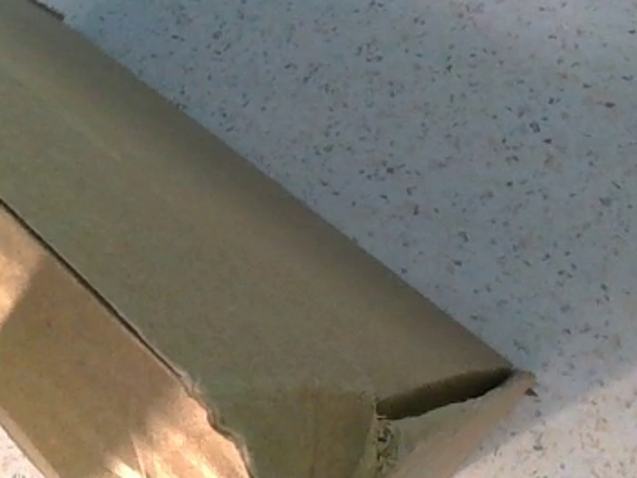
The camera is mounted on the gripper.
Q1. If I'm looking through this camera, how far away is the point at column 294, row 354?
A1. 11.4 cm

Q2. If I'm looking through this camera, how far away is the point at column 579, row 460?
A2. 24.4 cm

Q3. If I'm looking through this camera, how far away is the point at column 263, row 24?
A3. 33.4 cm

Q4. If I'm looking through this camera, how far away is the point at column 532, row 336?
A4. 26.1 cm

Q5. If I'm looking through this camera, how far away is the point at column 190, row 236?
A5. 13.2 cm

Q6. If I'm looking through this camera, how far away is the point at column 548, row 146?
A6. 28.0 cm

